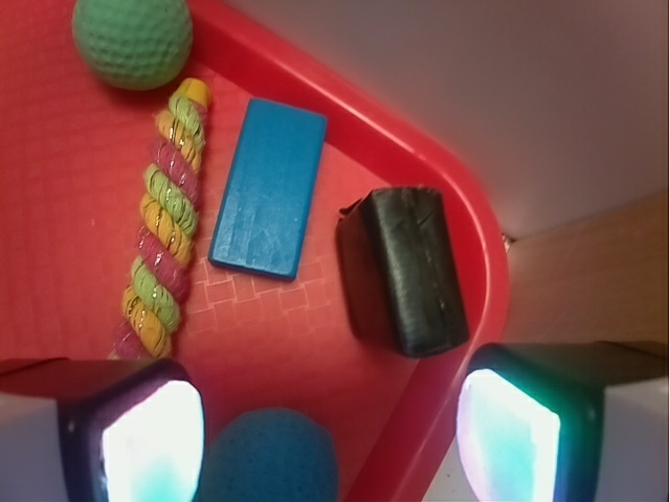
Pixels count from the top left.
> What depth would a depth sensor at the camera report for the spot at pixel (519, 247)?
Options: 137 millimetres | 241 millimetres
137 millimetres
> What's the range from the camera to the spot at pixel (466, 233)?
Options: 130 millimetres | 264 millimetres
130 millimetres
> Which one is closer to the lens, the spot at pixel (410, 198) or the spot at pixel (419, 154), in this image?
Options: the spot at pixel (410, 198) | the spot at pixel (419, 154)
the spot at pixel (410, 198)
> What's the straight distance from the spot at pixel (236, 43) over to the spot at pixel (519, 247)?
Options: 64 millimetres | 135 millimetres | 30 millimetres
135 millimetres
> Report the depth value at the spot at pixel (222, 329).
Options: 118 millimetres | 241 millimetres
118 millimetres
